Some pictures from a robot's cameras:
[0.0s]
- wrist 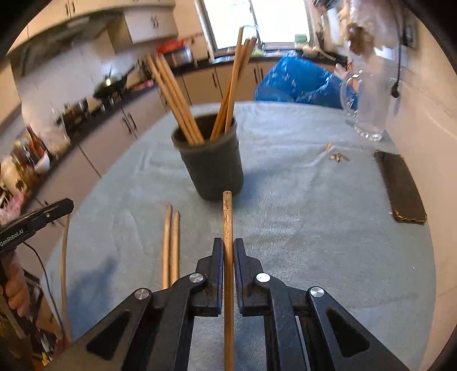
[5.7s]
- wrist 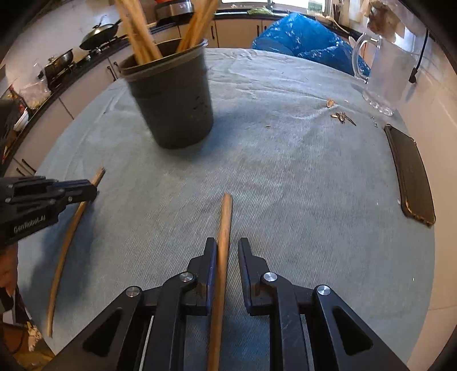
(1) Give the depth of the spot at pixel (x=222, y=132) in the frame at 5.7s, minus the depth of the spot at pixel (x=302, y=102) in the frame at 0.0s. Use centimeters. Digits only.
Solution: -27.6
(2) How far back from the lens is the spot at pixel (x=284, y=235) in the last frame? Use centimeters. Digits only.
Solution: 12.9
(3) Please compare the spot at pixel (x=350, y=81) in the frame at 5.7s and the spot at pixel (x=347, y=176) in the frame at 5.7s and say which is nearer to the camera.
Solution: spot at pixel (x=347, y=176) in the frame at 5.7s
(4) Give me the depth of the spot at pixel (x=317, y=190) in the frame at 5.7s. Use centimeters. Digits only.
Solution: 14.3
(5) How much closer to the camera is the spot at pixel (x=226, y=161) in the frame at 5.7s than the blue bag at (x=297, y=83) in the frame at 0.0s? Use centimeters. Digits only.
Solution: 41.5
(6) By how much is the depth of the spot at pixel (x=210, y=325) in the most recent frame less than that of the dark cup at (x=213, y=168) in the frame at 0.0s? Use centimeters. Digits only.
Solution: 10.6
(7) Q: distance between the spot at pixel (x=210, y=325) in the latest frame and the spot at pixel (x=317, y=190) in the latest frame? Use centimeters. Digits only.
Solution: 14.1
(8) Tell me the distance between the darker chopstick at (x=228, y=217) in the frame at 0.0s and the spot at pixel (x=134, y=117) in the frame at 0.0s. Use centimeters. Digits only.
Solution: 124.7
